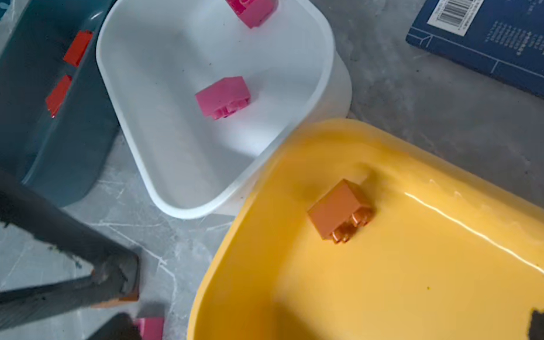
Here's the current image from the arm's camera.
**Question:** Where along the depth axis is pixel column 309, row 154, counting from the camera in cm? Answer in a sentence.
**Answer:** Its depth is about 24.3 centimeters.

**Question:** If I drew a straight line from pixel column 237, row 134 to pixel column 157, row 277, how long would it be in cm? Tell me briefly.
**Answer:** Straight line: 12.8 centimeters.

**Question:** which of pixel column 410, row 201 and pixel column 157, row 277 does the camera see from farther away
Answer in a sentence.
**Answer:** Pixel column 157, row 277 is more distant.

